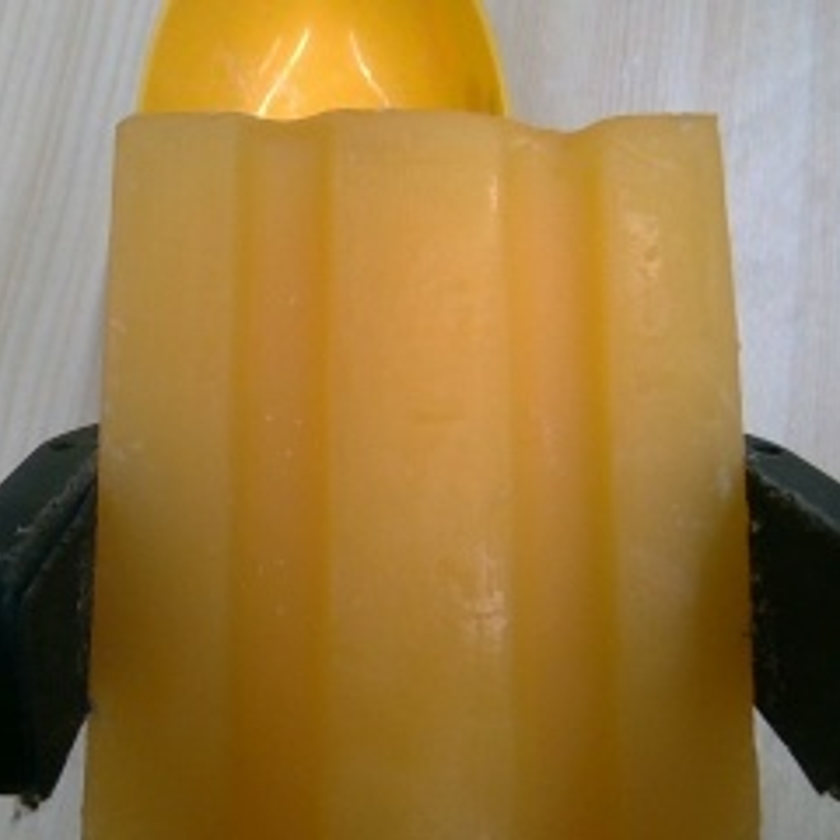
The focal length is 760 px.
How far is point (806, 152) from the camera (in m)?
0.20
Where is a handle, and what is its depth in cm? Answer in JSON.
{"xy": [418, 488], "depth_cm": 7.5}
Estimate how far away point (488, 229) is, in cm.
7.7
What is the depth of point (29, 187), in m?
0.22
